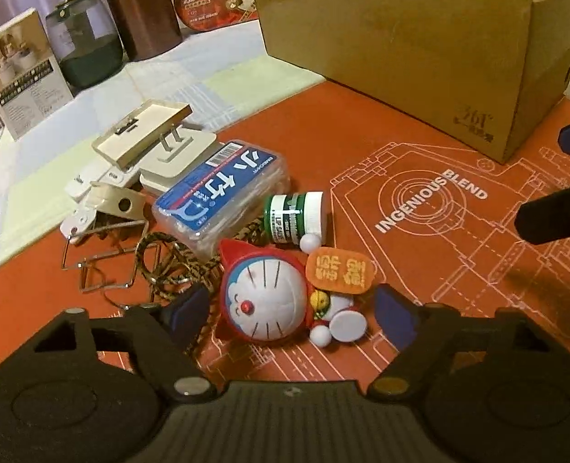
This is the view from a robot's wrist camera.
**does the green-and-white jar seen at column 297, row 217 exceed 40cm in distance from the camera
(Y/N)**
N

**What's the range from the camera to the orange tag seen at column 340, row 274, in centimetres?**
14.9

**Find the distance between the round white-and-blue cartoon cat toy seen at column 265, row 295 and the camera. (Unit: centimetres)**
14.3

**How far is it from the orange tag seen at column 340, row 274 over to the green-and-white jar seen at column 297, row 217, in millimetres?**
50

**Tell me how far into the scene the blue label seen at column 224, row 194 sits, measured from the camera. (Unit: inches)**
8.1

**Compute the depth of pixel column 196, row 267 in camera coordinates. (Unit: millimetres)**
183

